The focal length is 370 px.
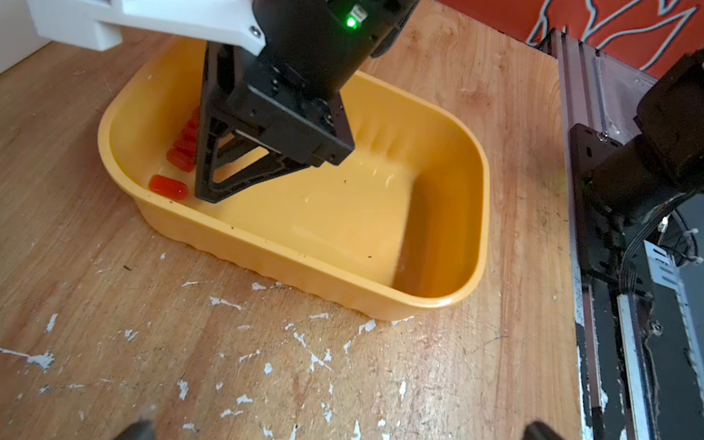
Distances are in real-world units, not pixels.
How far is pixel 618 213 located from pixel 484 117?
0.162 meters

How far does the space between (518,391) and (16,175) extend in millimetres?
378

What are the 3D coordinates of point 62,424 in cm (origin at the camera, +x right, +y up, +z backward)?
(-15.2, -10.0, -18.2)

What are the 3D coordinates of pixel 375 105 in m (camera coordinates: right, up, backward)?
(0.019, 0.087, -0.304)

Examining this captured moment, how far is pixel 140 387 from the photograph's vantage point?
20.1 centimetres

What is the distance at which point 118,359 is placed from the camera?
204mm

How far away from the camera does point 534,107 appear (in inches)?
18.38

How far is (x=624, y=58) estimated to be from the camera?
602 millimetres

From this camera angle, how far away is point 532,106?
1.535 ft

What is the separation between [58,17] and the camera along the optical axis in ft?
0.456

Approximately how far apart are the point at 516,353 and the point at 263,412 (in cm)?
19.3

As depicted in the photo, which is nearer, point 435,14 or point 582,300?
point 582,300

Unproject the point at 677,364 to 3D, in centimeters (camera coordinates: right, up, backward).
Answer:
(27.9, -11.8, -32.9)

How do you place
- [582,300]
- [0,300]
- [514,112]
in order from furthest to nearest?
[514,112] > [582,300] > [0,300]

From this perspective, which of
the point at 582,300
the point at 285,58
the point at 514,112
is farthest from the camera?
the point at 514,112

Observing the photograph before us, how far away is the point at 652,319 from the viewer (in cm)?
34.5

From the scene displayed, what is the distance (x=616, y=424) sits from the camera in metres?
0.286

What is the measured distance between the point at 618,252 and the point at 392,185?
0.755 ft

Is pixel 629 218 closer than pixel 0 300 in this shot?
No

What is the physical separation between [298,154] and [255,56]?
0.048m

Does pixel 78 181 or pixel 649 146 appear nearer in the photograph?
pixel 78 181

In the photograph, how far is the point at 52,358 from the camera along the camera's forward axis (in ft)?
0.639

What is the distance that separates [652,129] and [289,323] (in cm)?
34.9
